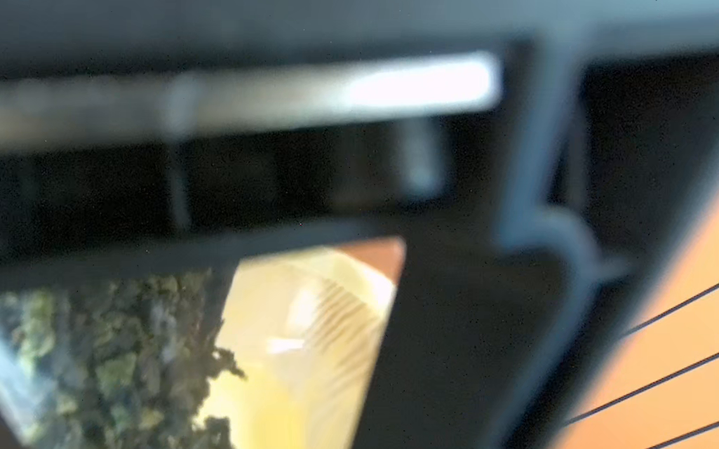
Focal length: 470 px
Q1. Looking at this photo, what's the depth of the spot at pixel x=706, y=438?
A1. 16.8 inches.

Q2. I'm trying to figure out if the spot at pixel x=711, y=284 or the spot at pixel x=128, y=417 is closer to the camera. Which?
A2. The spot at pixel x=128, y=417.

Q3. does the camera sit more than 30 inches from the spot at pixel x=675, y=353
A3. No.

